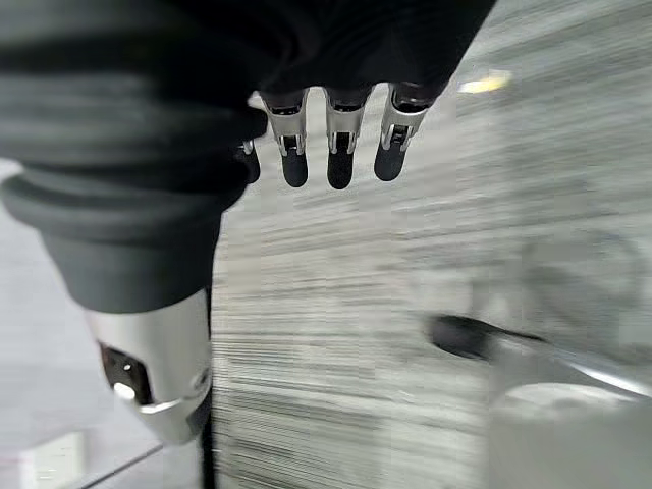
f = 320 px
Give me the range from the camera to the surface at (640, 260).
18.6 in from the camera.
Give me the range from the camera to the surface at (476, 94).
23.2 in from the camera.
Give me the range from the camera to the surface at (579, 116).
20.4 in from the camera.
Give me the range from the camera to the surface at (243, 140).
2.5 in from the camera.
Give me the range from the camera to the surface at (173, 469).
29.7 in from the camera.
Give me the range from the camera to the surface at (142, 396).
2.9 in from the camera.
